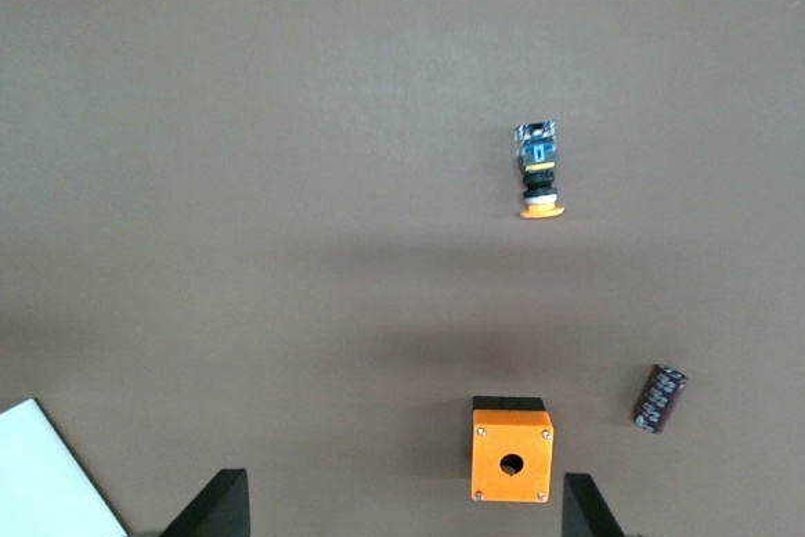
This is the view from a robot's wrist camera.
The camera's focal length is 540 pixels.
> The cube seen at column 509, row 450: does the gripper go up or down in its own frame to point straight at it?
Down
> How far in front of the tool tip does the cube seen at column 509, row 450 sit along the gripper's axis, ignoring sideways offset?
~31.0cm
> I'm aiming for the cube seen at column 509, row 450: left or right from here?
Right
